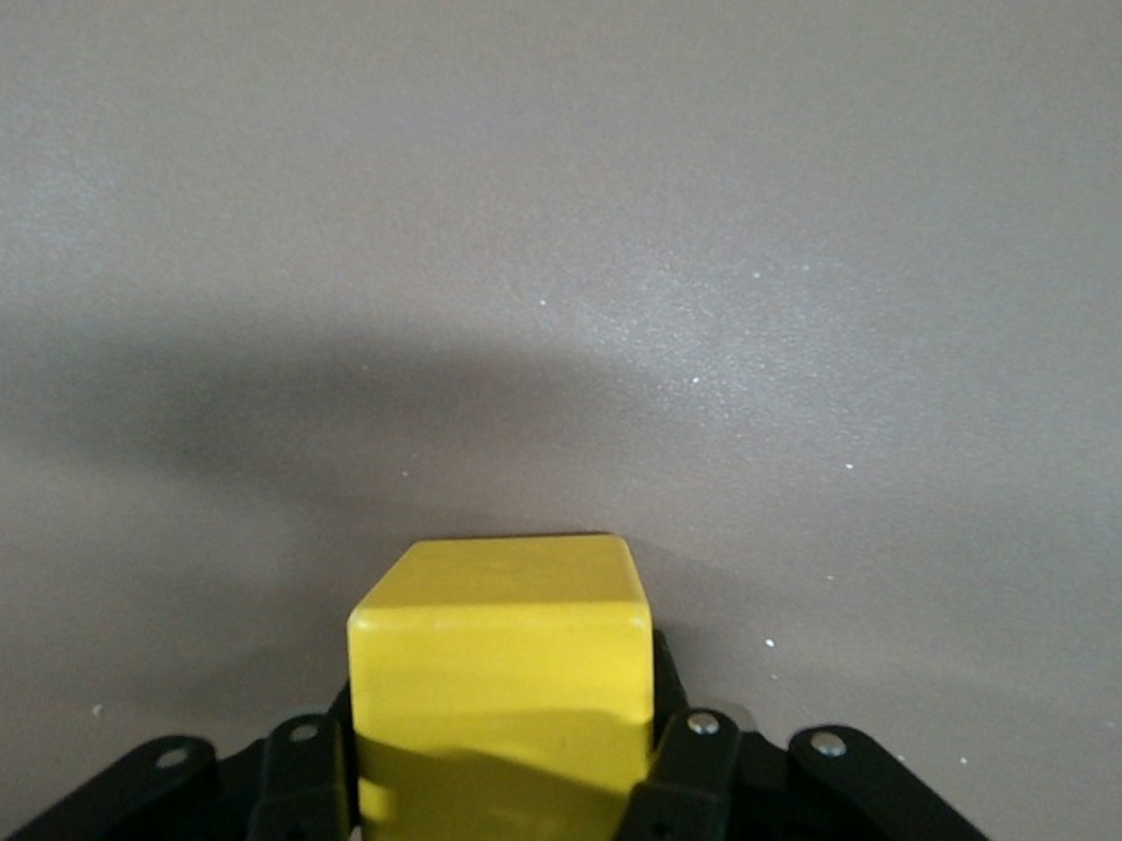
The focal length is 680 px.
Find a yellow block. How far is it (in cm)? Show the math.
Location: (504, 682)
Endpoints: (354, 693), (652, 686)
Size in pixels = √((652 - 354)² + (693 - 686)²) = 298 px
Physical size ≈ 5.0 cm
Distance = focal length · physical size / size in pixels = 680 · 5.0 / 298 = 11.4 cm
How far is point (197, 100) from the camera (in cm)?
14.9
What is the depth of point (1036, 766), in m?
0.166
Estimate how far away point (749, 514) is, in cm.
16.0
